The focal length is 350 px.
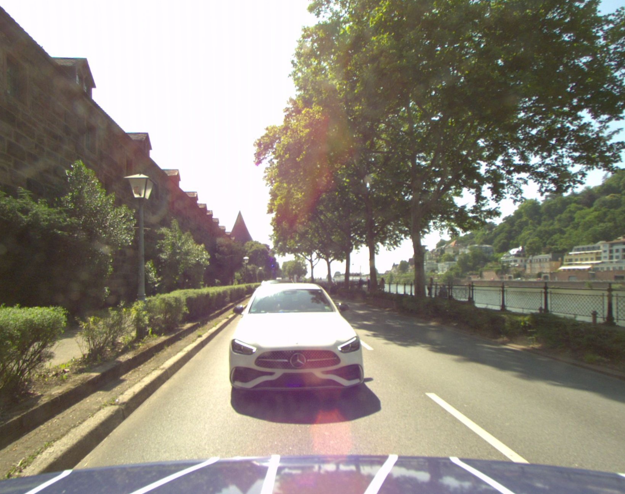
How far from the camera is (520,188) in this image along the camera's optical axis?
22.0 m

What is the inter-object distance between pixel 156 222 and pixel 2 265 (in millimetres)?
15052

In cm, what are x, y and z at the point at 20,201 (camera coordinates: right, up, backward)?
(-890, 138, -984)

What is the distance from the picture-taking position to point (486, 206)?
2755 centimetres

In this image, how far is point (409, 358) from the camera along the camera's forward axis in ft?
24.1

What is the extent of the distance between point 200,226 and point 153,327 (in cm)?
2977

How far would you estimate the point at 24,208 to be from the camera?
325 inches

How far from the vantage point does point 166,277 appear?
1977 cm

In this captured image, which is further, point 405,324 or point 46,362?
point 405,324

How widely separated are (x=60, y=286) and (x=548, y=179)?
22.9 m

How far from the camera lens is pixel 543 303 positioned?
14.2 metres

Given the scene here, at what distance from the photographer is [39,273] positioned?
8242mm

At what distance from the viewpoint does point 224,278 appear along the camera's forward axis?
127 ft

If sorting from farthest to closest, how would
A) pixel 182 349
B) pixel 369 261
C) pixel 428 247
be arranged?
1. pixel 369 261
2. pixel 428 247
3. pixel 182 349

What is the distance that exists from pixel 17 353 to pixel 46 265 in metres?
7.27

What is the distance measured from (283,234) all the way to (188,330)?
4573cm

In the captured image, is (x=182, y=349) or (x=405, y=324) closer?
(x=182, y=349)

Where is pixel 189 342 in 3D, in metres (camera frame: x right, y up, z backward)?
(-2.97, -2.27, -7.83)

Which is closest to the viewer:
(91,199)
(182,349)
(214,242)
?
(182,349)

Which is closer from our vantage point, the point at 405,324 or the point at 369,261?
the point at 405,324

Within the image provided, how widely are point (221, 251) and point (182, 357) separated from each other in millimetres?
35969

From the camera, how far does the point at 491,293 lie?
17.2 meters

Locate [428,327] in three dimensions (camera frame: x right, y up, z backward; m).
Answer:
(4.00, -2.87, -12.48)
